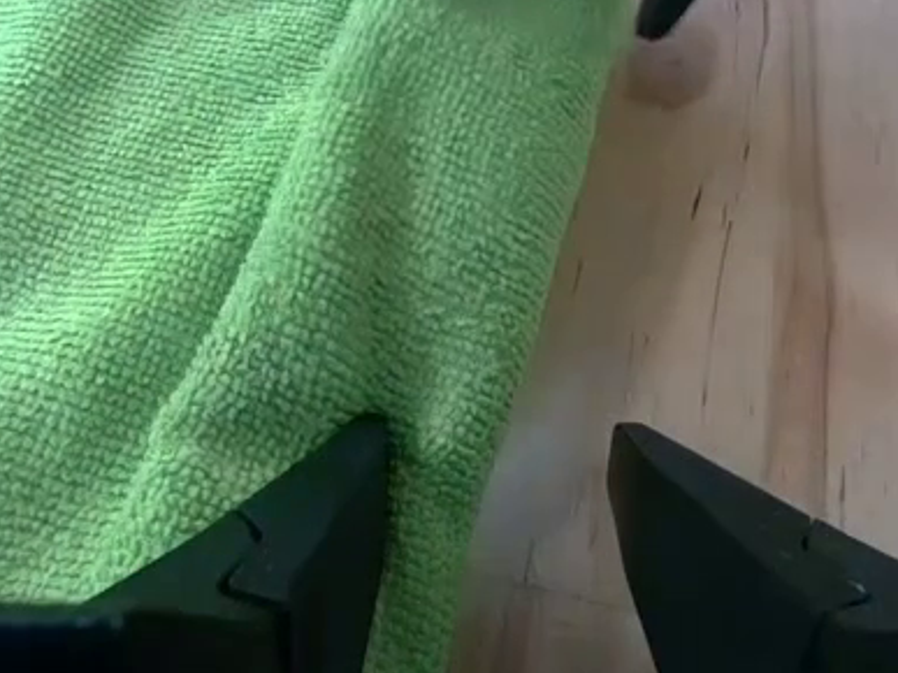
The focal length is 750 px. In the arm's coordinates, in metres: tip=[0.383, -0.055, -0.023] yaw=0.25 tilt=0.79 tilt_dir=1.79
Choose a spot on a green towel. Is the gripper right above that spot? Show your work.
Green towel: at (142, 156)
Spot straight below the gripper: (505, 481)
Error right in the image: about -0.068 m
Error up in the image: about 0.063 m
Image right, in the arm's axes = (cos(yaw), sin(yaw)) = (cos(0.25), sin(0.25)) = (0.969, 0.247)
Image up, in the arm's axes = (-sin(yaw), cos(yaw)) = (-0.247, 0.969)
Move = error right * image right + error up * image up = -0.068 * (0.969, 0.247) + 0.063 * (-0.247, 0.969) = (-0.081, 0.044) m
Goal = tip + move = (0.383, -0.055) + (-0.081, 0.044) = (0.302, -0.011) m
Distance to move = sqrt((-0.081)^2 + 0.044^2) = 0.092 m
Lined up (within 0.02 m)? 0.092 >= 0.02, so no
